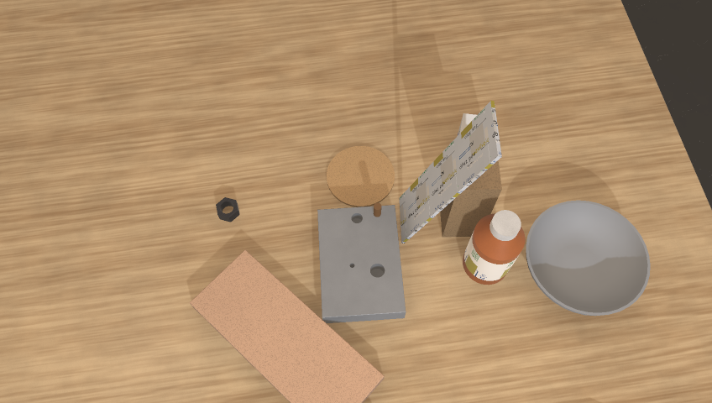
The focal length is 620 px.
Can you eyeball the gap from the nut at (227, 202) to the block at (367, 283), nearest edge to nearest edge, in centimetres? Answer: Around 10.0 centimetres.
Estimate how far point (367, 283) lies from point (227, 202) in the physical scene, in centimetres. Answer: Around 20.9 centimetres.
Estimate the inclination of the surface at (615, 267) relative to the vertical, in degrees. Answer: Around 59 deg.
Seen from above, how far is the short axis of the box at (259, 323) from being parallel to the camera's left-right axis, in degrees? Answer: Around 47 deg.
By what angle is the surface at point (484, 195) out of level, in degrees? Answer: Around 90 deg.
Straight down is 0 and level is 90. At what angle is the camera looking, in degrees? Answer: Around 26 deg.
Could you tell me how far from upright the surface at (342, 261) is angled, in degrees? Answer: Around 90 deg.
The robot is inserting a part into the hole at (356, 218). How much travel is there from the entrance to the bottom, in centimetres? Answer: Around 1.5 centimetres.
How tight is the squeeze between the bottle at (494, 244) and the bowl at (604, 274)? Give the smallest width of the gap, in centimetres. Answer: Around 1.1 centimetres.
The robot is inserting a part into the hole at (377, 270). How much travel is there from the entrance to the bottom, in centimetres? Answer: Around 1.7 centimetres.
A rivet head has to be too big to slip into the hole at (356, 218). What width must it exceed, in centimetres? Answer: Around 1.4 centimetres.
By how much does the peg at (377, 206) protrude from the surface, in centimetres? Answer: Around 2.1 centimetres.
